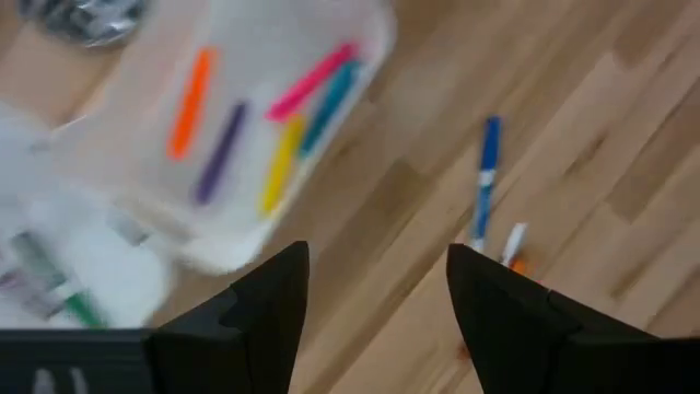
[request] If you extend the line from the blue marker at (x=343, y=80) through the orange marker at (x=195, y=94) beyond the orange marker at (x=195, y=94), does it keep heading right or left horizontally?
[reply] left
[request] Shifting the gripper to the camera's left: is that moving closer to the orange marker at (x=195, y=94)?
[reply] yes
